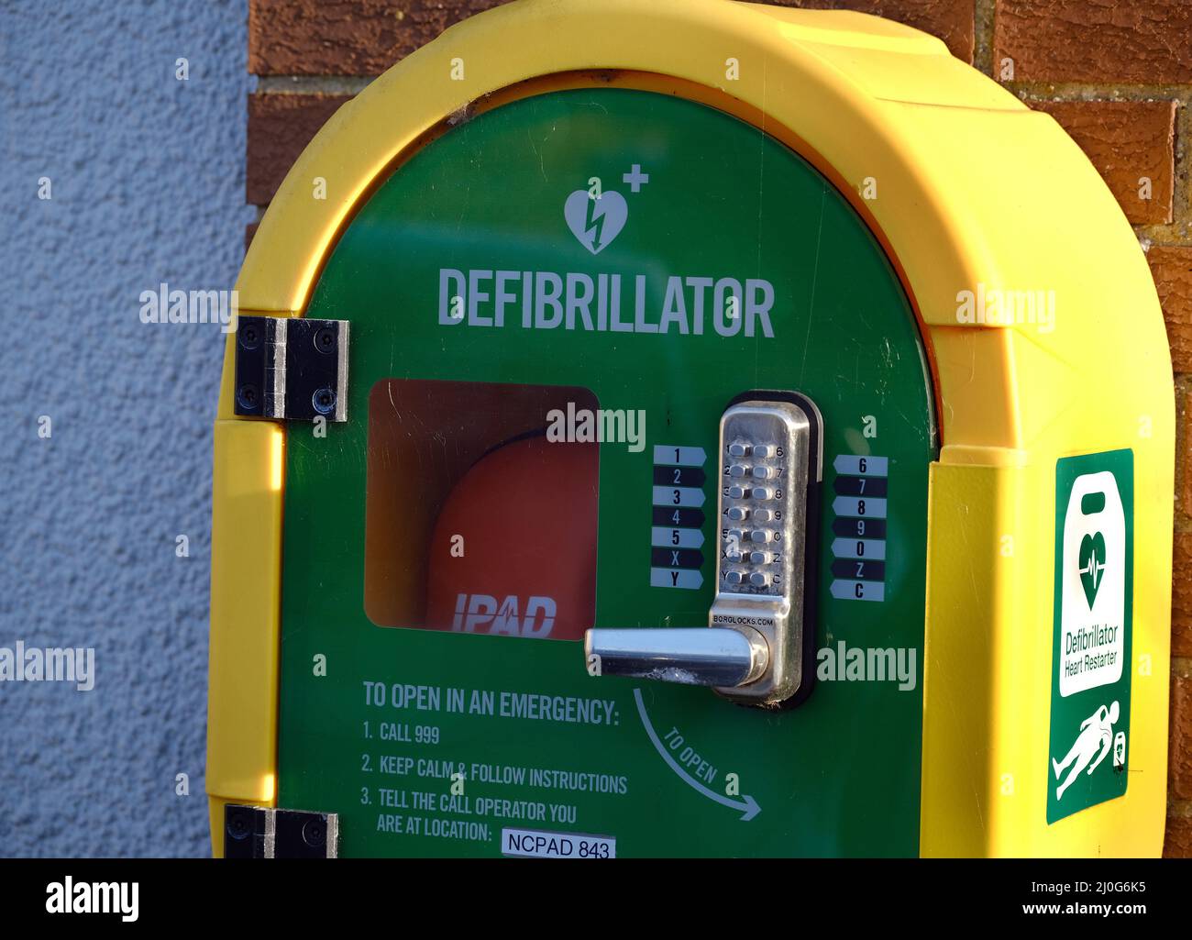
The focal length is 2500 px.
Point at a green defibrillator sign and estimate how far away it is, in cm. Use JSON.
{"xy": [1093, 633], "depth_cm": 124.2}
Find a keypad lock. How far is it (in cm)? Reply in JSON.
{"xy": [746, 567], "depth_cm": 119.4}
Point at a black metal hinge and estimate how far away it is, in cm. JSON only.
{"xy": [279, 833], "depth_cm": 129.3}
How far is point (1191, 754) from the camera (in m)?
1.381
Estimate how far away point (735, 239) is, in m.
1.208
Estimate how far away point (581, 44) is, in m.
1.229
